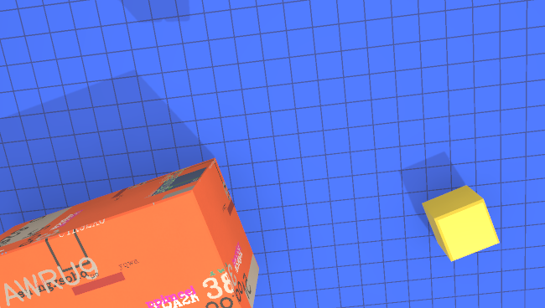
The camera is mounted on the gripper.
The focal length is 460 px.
Would you say the block at (460, 223) sits under 9 cm away from the camera? no
does the box at (112, 276) sit further than 35 cm away from the lens no
Which is nearest the camera out of point (80, 51) and point (147, 223)? point (147, 223)
